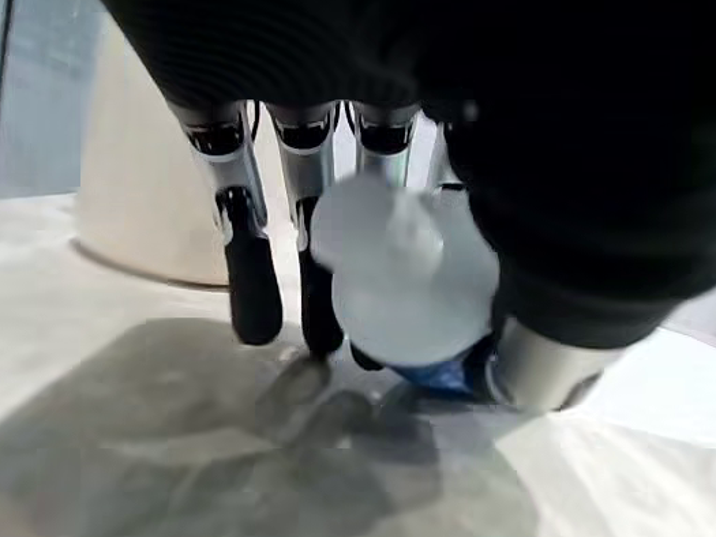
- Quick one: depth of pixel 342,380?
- 168 mm.
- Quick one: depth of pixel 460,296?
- 101 mm.
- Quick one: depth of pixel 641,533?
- 127 mm.
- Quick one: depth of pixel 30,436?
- 107 mm.
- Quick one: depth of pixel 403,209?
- 104 mm.
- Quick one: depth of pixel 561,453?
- 156 mm.
